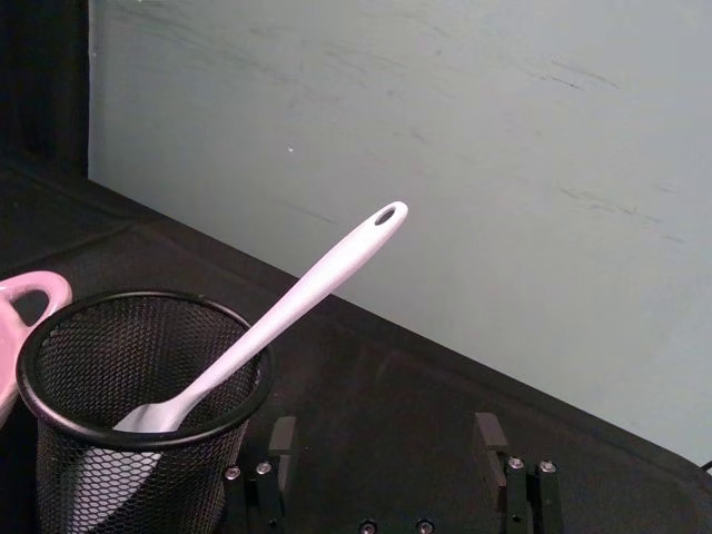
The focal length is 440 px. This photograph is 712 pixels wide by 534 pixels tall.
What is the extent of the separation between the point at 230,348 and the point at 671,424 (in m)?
0.794

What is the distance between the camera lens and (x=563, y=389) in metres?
0.743

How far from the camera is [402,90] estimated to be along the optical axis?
0.644 m

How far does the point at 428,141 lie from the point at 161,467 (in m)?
0.596

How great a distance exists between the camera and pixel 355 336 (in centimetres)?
39.9

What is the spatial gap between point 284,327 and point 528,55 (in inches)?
22.10

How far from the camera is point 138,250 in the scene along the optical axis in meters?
0.407

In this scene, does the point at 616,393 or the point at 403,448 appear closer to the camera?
the point at 403,448

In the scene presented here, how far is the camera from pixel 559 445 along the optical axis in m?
0.361

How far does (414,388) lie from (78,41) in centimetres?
79.4

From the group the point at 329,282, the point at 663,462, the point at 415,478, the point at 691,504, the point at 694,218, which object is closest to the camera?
the point at 329,282

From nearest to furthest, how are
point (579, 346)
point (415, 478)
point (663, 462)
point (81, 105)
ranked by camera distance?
point (415, 478) → point (663, 462) → point (579, 346) → point (81, 105)

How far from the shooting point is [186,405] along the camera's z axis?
20.4 centimetres

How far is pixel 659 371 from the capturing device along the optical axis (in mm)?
679

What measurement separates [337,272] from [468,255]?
552mm

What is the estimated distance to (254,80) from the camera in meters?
0.707

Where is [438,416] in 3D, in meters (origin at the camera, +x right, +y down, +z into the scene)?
(0.066, 0.117, 0.345)

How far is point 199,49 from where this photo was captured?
717 mm

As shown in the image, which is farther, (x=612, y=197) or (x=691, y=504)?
(x=612, y=197)

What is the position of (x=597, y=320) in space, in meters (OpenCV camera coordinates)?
(0.378, 0.082, 0.679)

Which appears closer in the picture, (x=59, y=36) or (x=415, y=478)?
(x=415, y=478)

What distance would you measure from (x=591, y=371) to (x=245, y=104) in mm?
721

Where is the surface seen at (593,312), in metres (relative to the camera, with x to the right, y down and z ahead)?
(0.369, 0.068, 0.676)
